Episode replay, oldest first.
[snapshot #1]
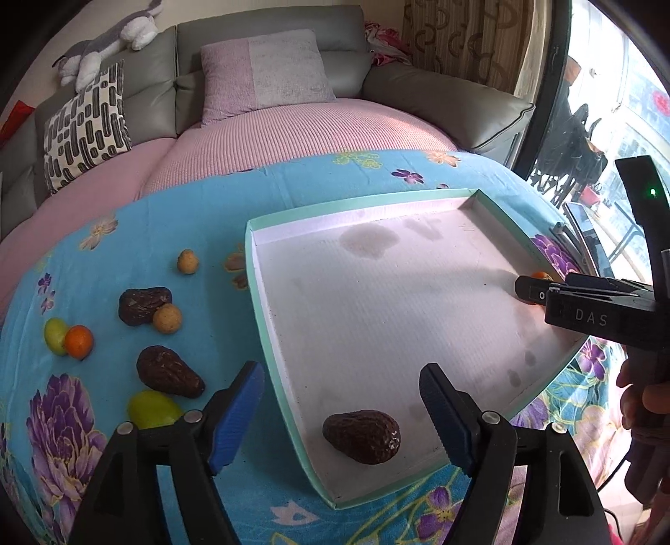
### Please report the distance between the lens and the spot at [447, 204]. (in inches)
Roughly 11.1 inches from the viewpoint.

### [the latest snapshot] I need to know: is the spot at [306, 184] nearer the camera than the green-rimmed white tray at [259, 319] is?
No.

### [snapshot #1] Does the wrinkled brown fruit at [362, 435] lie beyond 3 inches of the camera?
Yes.

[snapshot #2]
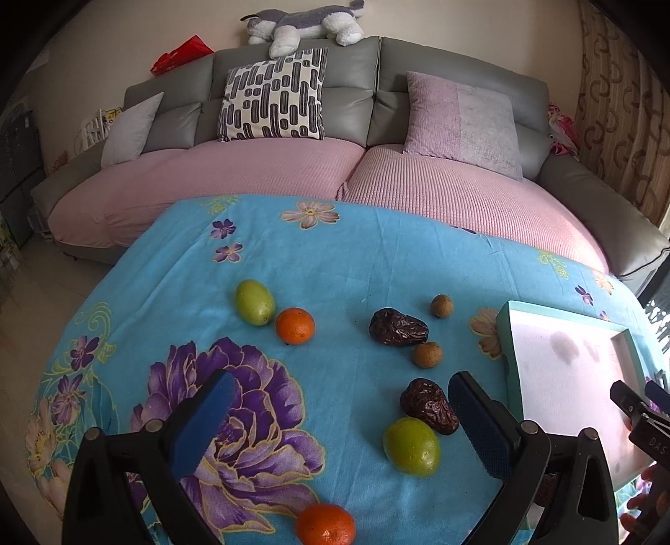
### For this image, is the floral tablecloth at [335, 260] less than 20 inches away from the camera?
Yes.

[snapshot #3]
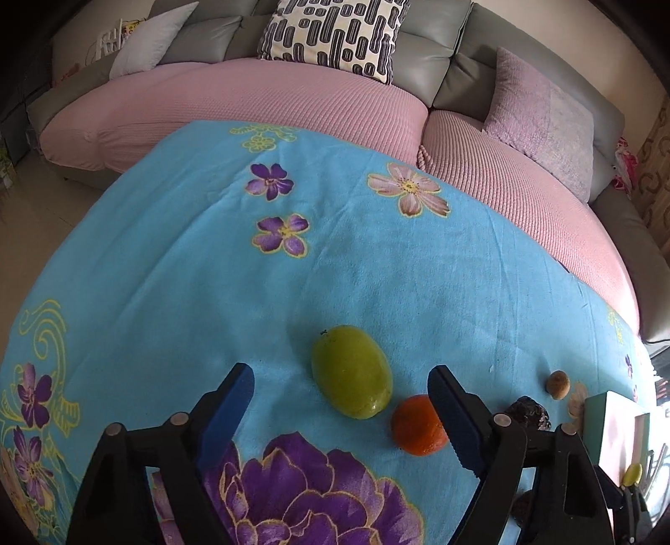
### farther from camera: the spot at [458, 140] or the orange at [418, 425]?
The spot at [458, 140] is deeper.

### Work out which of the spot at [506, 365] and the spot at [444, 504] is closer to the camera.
The spot at [444, 504] sits closer.

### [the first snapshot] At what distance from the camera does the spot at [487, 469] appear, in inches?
1.9 inches.

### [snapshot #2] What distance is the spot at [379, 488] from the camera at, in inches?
The spot at [379, 488] sits about 5.7 inches away.

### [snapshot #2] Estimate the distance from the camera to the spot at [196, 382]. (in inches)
Looks like 7.5 inches.

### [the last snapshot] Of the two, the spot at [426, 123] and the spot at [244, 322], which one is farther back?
That's the spot at [426, 123].

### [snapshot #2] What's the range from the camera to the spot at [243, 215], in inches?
14.4 inches from the camera.

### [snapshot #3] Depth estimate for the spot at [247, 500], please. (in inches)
That's 3.6 inches.

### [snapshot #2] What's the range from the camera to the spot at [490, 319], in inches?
Approximately 10.1 inches.

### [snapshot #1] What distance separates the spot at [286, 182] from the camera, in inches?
Maybe 12.3 inches.

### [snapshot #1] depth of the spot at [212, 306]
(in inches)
Roughly 7.9 inches from the viewpoint.

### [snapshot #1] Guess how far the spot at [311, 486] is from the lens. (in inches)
Around 4.9 inches.

